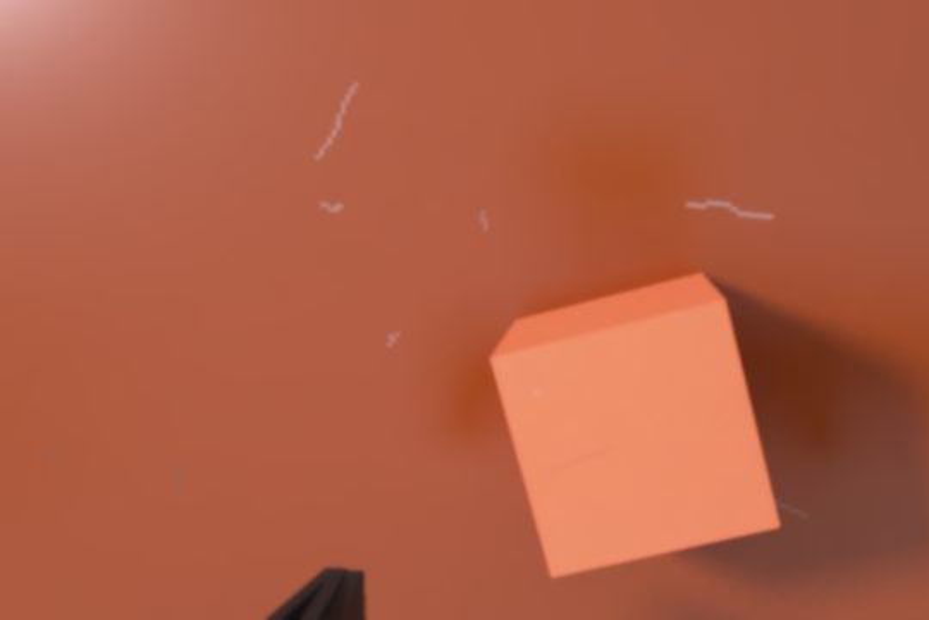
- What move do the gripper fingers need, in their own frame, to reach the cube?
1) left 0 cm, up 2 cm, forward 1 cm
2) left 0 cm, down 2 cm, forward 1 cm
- 1) left 0 cm, up 2 cm, forward 1 cm
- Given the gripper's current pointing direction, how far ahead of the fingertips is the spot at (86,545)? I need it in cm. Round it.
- 4 cm
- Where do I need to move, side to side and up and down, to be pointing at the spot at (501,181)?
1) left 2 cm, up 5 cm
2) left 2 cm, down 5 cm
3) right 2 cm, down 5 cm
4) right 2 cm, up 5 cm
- 1) left 2 cm, up 5 cm
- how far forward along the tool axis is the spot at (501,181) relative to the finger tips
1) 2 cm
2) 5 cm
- 2) 5 cm
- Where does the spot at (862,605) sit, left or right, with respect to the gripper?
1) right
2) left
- 1) right
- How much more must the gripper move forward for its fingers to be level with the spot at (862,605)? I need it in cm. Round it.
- 4 cm
